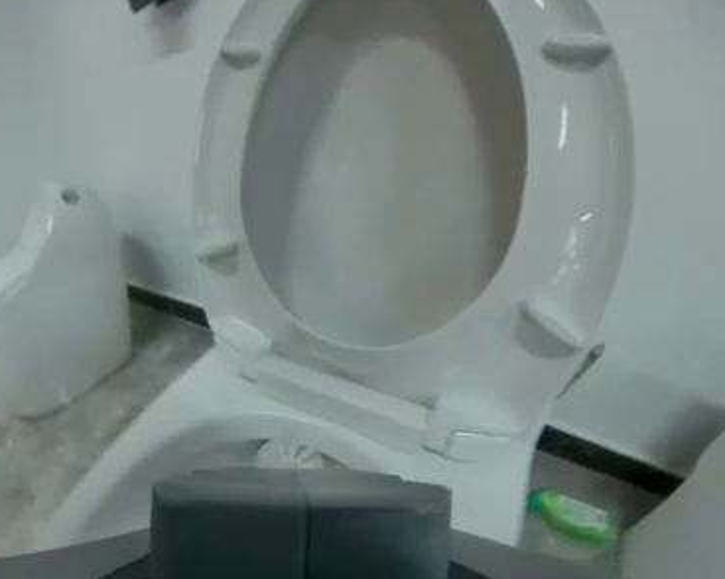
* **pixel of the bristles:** (294, 446)
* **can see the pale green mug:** False.
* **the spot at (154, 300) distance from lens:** 1.005 m.
